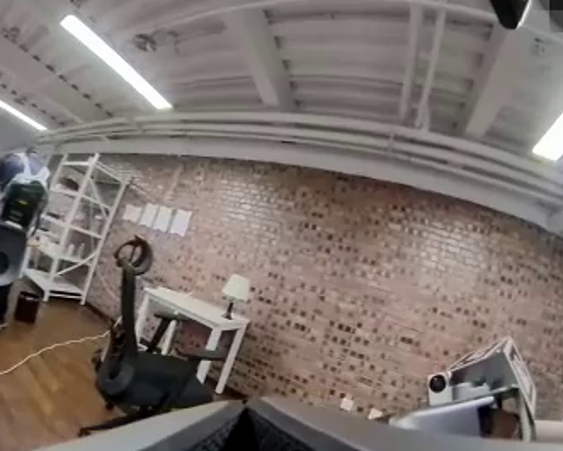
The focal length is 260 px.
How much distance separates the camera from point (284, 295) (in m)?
2.144

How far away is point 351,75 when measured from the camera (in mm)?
2014

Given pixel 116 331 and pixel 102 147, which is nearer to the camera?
pixel 116 331

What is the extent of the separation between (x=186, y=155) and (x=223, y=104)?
2.407 feet

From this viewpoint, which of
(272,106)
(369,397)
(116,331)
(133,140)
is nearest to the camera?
(116,331)

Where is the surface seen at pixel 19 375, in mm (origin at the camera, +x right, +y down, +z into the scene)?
(-1566, 855, 887)

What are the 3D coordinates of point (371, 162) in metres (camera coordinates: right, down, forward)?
(0.825, -0.584, 2.354)

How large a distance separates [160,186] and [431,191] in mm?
2853

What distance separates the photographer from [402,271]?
6.582 feet

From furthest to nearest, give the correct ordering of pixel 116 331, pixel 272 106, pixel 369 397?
1. pixel 272 106
2. pixel 369 397
3. pixel 116 331

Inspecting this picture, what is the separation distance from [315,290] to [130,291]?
1.529 meters

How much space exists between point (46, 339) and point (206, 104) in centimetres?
293.3

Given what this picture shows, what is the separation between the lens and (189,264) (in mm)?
2451

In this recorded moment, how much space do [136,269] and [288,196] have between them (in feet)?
5.643

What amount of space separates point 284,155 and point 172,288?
176.5 centimetres

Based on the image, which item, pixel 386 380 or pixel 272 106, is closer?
pixel 386 380

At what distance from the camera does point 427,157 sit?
2.047 meters

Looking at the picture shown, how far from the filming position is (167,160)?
3016mm

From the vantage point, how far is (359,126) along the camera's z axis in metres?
1.972

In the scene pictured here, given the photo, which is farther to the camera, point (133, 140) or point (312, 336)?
point (133, 140)

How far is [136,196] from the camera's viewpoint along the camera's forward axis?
2955mm

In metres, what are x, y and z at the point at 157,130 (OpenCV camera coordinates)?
(-1.478, -1.220, 2.884)

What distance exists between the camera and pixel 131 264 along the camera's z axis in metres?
0.936
